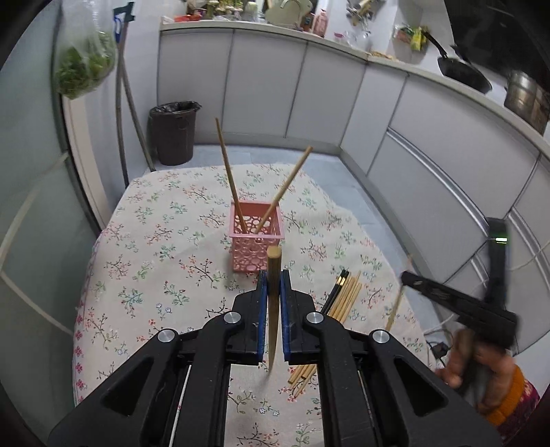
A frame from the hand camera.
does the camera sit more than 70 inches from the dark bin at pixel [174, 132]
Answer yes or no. no
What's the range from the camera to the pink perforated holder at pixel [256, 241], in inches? 12 inches
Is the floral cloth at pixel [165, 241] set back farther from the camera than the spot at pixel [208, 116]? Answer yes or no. no
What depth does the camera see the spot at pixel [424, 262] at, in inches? 29 inches
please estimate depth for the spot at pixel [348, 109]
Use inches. 47 inches
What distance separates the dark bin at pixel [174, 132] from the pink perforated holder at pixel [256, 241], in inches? 35 inches
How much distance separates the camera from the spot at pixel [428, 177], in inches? 28 inches
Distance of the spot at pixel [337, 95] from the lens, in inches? 44 inches
